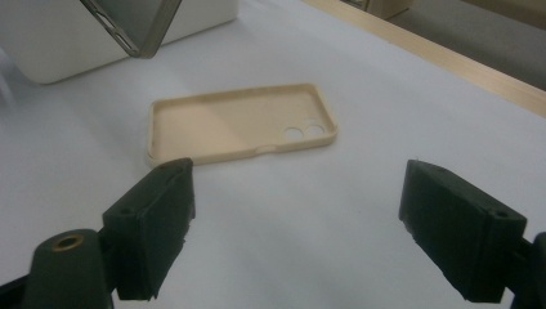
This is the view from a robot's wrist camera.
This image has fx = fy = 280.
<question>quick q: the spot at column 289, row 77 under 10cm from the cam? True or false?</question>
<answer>false</answer>
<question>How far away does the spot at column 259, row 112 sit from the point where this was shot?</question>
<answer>About 27.7cm.</answer>
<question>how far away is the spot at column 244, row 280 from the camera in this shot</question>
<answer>Maybe 18.0cm.</answer>
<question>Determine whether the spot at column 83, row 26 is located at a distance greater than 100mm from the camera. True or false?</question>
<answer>true</answer>
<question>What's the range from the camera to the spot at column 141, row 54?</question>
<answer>Depth: 16.1cm.</answer>
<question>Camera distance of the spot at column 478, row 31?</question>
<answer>It's 188.1cm away.</answer>
